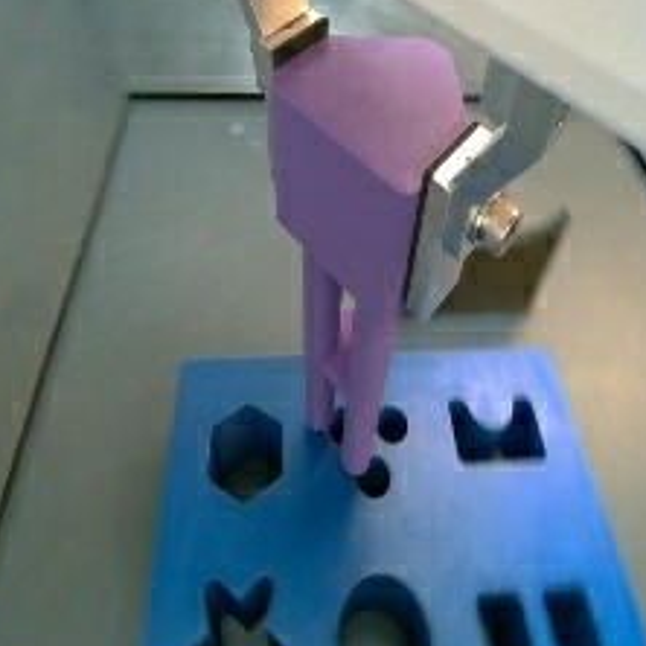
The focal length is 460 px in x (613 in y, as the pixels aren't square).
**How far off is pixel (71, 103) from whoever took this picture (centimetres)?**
40.6cm

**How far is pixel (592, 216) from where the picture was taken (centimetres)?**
42.0cm

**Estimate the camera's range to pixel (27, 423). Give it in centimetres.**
30.4cm

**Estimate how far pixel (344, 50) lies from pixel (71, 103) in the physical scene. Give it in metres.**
0.360m

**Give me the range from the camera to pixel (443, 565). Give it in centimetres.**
21.9cm

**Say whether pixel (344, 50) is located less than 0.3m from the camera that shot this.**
Yes

